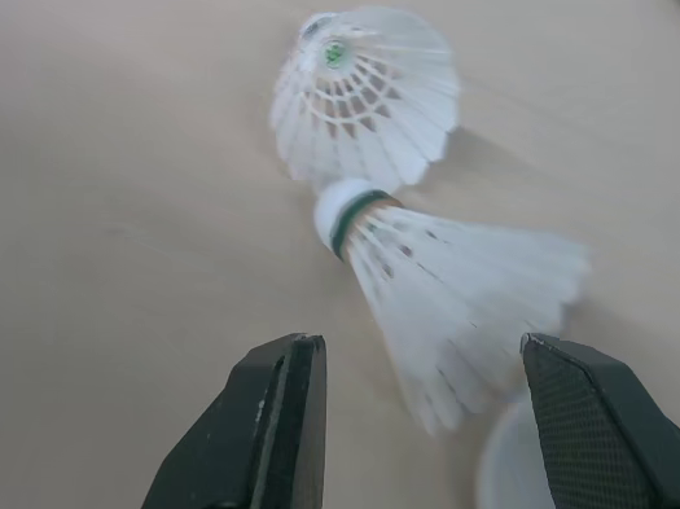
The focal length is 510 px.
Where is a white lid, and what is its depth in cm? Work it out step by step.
Pixel: (340, 194)
Endpoints: (317, 232), (356, 178)
Apparent size = sqrt((356 - 317)**2 + (232 - 178)**2) = 67 px
Physical size ~ 2.3 cm
Depth = focal length * physical size / apparent size = 510 * 2.3 / 67 = 17.5 cm
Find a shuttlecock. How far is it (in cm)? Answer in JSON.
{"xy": [455, 292], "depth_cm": 15.1}
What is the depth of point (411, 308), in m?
0.150
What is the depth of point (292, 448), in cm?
6.4
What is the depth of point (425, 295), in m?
0.151
